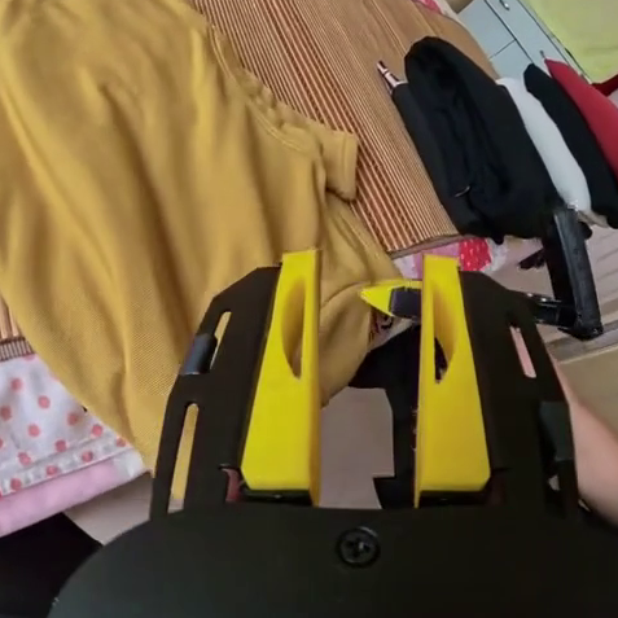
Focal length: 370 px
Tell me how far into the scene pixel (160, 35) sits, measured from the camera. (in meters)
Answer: Roughly 0.324 meters.
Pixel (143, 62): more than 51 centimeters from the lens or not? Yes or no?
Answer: no
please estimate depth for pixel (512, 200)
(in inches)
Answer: About 18.6 inches.
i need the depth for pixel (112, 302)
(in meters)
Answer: Looks like 0.247 meters.
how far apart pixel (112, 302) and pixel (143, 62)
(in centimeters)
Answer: That's roughly 25.5 centimeters.
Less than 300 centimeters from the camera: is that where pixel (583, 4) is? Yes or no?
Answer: yes
